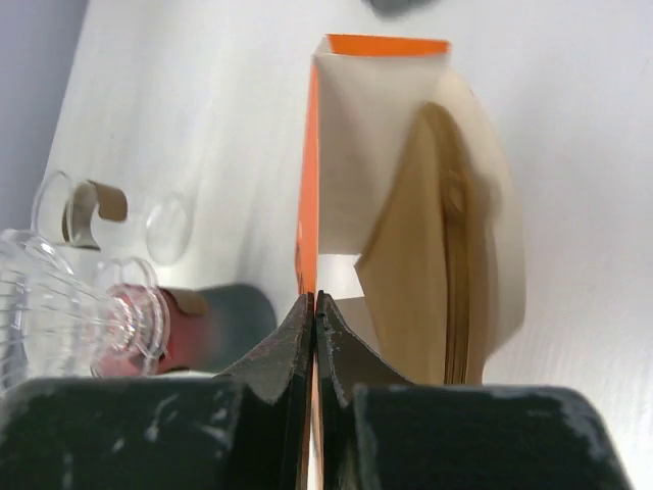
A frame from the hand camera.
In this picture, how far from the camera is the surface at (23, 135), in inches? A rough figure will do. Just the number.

28

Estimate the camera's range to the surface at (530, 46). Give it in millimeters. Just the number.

295

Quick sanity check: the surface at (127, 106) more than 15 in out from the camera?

yes

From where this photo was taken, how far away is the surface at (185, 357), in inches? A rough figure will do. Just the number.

12

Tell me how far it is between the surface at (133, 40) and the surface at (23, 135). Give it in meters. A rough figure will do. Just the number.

0.30

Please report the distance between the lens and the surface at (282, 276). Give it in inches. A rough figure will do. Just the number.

15

